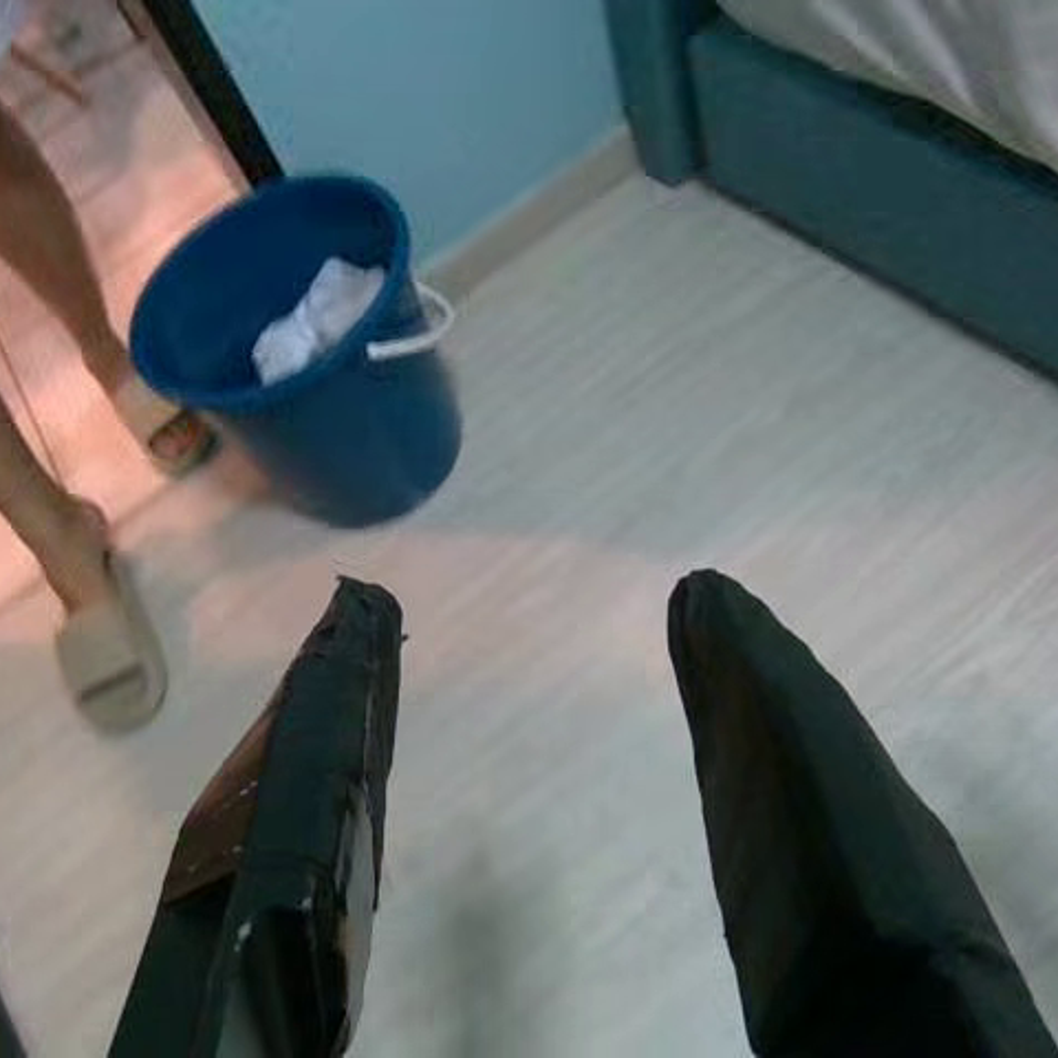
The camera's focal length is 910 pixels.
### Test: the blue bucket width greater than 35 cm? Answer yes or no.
no

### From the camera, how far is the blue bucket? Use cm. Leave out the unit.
86.6

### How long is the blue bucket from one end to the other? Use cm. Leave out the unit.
34.3

